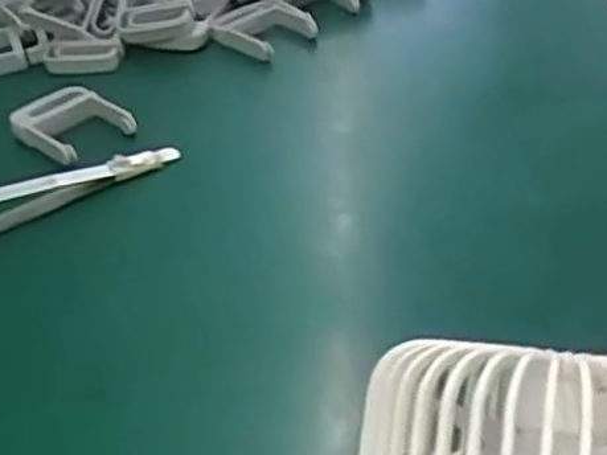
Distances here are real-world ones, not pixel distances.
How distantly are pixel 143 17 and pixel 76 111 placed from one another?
7.7 cm

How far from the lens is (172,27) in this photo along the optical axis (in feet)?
1.454

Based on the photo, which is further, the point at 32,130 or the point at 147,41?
the point at 147,41

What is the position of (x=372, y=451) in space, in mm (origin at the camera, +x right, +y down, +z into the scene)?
(14, 44, 170)

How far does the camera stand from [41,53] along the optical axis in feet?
1.480

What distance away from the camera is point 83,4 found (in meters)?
0.477

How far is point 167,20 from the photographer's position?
1.453ft

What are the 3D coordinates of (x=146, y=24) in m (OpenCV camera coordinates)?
(-0.080, -0.104, 0.444)

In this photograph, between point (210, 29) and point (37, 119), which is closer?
point (37, 119)

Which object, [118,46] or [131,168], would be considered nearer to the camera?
[131,168]

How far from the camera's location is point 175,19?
0.445 m

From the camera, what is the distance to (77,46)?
0.446 meters

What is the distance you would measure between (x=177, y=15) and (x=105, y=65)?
0.045 m

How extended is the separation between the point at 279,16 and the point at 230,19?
0.027 metres

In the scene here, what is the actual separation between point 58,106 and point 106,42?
0.066 meters

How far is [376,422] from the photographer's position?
0.175 metres

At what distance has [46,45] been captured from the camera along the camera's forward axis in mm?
451

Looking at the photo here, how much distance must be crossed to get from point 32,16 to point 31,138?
0.094m

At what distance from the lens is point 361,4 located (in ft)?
1.544

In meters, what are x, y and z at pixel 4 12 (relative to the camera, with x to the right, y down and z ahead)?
(-0.163, -0.118, 0.480)
